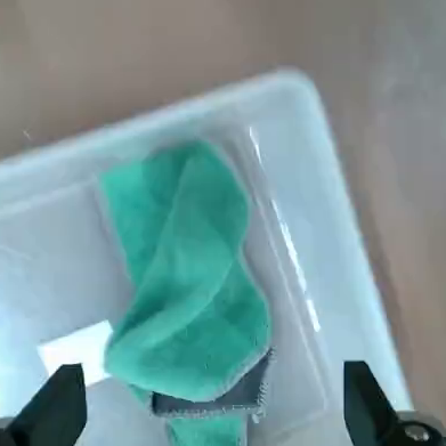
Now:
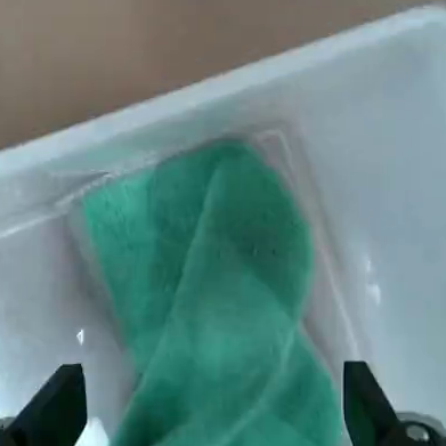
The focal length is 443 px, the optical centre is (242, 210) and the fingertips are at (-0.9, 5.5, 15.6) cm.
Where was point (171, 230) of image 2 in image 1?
[159, 198]
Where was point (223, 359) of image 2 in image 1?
[188, 276]
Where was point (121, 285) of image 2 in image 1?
[126, 233]
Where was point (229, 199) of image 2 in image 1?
[198, 179]
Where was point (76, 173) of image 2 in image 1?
[101, 160]
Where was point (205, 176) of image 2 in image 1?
[181, 163]
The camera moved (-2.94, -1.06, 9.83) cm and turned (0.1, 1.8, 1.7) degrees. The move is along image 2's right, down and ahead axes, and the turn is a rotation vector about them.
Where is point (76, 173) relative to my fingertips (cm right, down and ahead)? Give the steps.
In image 1: (101, 160)
Lens distortion: small
Corrected for the turn = (101, 160) rotated by (-0.1, -1.8, -1.7) degrees = (84, 165)
Disparity in x = 84 − 76 = 8 px, too small to triangulate
Depth by eye ≈ 15.4 cm
Right of the camera = (x − centre x) × depth ÷ focal length = (76 − 242) × 15.4 ÷ 443 = -5.8 cm
Down from the camera = (y − centre y) × depth ÷ focal length = (173 − 210) × 15.4 ÷ 443 = -1.3 cm
Offset = (right, down, depth) − fingertips = (-5.8, -1.3, 15.4) − (-0.9, 5.5, 15.6) = (-4.9, -6.8, -0.2) cm
Is that point where the fingertips would close? no
